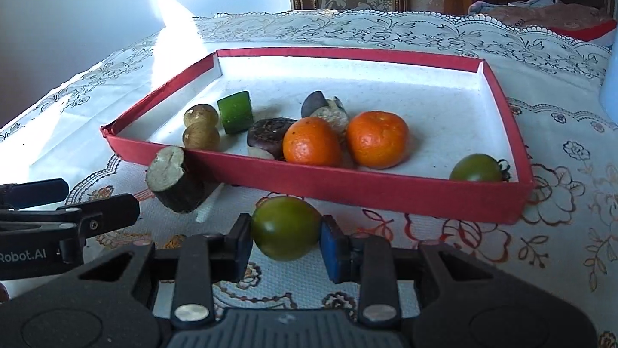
The physical length of the dark cut cylinder comes to roughly 1.8 in.
The camera is separated from the green tomato by 6.2 in.
